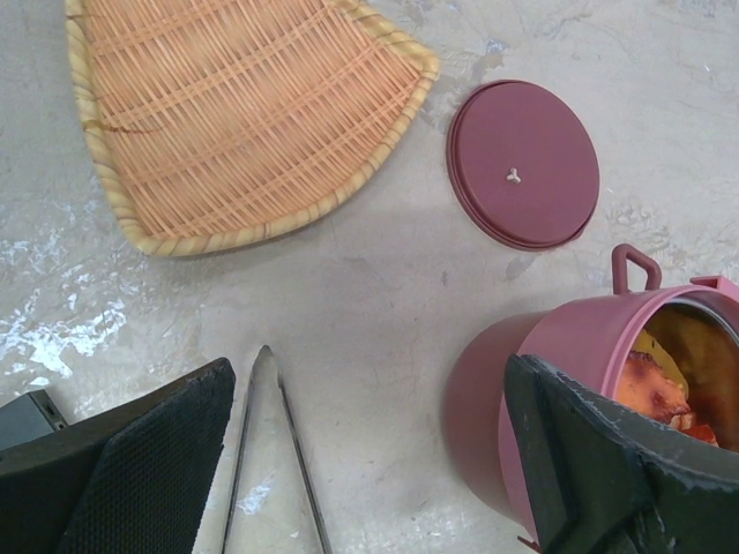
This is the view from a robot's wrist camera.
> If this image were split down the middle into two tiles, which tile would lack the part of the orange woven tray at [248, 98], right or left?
right
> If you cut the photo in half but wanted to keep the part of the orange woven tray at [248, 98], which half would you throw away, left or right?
right
